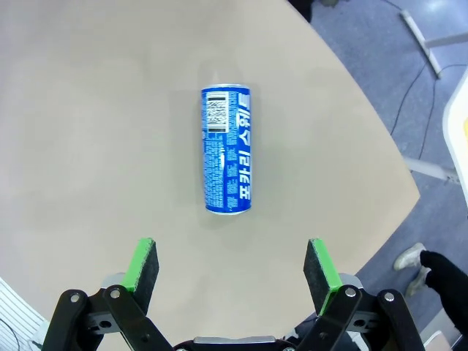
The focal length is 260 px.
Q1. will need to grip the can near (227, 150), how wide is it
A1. 4.9cm

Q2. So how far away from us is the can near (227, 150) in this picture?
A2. 25.6cm

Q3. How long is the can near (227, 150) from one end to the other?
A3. 12.9cm

